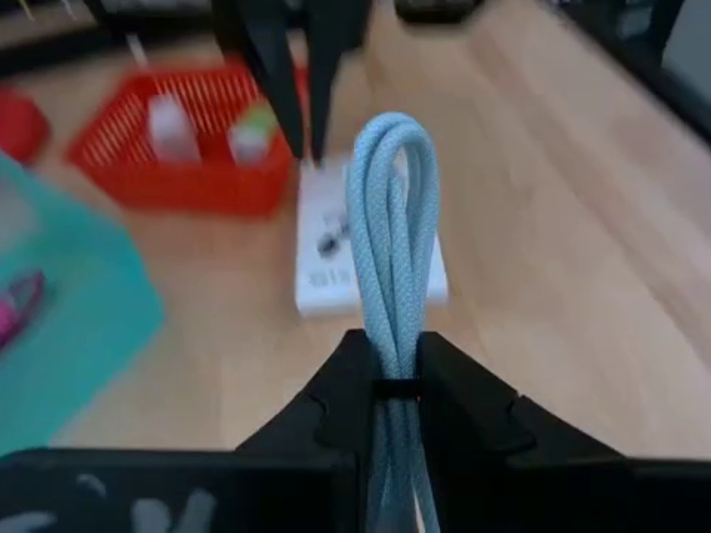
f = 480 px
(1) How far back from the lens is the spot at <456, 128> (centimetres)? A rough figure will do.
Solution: ~37 centimetres.
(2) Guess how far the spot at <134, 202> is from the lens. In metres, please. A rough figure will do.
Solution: ~0.34 metres.
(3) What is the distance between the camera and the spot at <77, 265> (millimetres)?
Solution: ~323 millimetres.
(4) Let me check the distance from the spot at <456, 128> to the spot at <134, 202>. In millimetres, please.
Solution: ~247 millimetres.
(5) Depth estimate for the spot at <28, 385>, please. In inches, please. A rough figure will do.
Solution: ~10 inches.
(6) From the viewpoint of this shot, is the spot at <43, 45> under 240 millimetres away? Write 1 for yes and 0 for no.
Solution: 0
